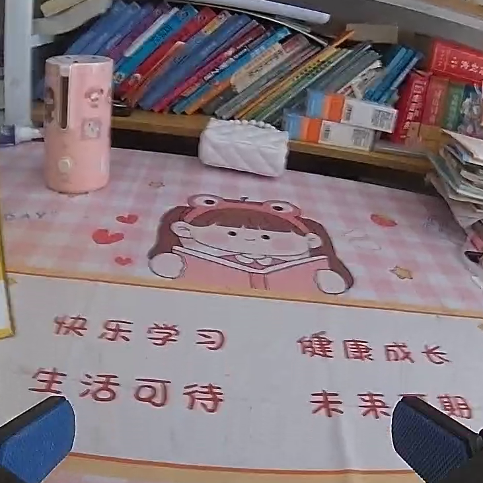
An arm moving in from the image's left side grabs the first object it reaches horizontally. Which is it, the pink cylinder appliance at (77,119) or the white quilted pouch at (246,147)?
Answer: the pink cylinder appliance
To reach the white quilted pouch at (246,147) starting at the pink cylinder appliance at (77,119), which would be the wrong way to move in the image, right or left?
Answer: left
